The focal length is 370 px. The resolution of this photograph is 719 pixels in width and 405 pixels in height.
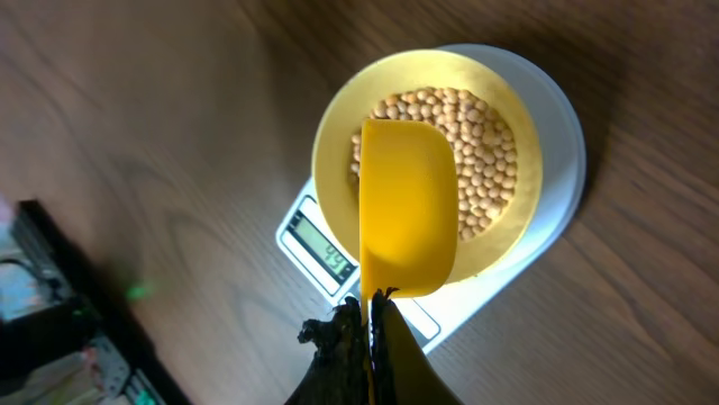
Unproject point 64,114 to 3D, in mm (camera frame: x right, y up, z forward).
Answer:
(-370, 109, 458)

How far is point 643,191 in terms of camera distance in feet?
0.690

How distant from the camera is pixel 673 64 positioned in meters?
0.198

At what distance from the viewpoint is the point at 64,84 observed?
0.450 meters

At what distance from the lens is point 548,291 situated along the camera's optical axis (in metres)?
0.238

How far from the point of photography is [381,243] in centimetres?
10.6

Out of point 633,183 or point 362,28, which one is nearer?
point 633,183

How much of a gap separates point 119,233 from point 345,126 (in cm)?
36.6

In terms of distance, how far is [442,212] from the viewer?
0.362 feet

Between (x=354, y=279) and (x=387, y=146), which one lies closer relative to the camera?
(x=387, y=146)

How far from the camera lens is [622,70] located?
0.208m

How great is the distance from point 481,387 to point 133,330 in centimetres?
41.2

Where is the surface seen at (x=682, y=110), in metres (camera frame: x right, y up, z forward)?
(0.180, 0.049, 0.199)

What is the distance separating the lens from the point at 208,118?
13.83 inches

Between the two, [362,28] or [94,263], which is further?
[94,263]

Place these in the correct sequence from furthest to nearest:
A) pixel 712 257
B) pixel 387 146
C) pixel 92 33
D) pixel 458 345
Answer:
1. pixel 92 33
2. pixel 458 345
3. pixel 712 257
4. pixel 387 146

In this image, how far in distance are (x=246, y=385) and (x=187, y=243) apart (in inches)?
6.26

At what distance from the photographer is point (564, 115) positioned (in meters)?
0.191

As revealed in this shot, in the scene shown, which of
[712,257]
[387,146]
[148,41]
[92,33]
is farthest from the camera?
[92,33]

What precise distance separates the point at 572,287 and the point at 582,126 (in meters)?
0.101

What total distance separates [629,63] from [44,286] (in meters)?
0.660

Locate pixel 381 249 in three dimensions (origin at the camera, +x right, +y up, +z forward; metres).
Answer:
(0.007, -0.014, 0.106)

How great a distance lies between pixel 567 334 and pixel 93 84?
534mm
